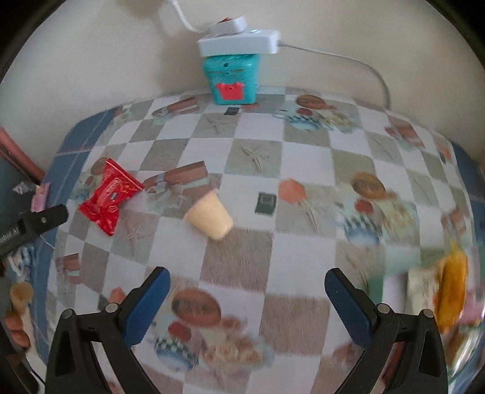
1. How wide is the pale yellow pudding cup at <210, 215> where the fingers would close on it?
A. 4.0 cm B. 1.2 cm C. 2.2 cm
A
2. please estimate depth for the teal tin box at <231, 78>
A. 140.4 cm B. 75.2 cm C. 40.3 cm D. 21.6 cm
D
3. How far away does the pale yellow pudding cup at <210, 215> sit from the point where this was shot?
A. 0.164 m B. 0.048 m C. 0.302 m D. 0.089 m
A
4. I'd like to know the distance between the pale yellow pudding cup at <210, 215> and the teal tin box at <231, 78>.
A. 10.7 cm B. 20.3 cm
B
